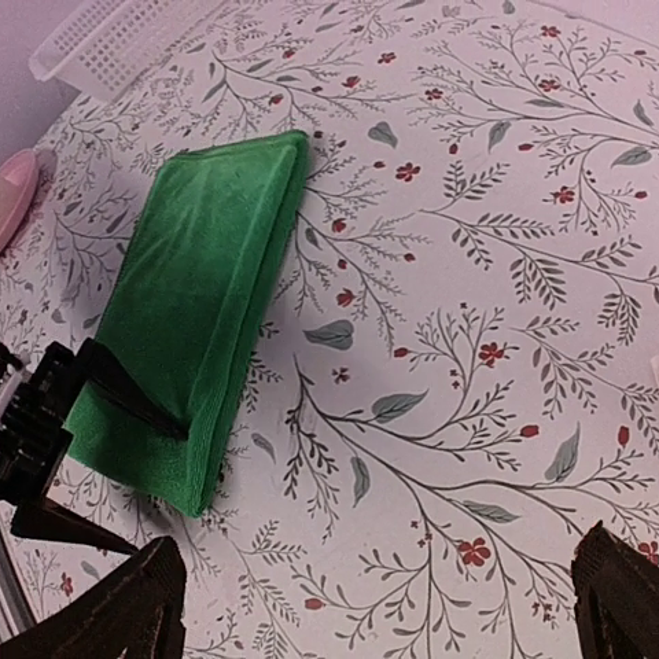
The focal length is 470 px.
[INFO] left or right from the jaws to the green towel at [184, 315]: left
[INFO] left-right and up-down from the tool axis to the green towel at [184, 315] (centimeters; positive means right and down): [-13, 4]
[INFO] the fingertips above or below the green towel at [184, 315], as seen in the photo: below
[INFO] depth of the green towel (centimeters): 31
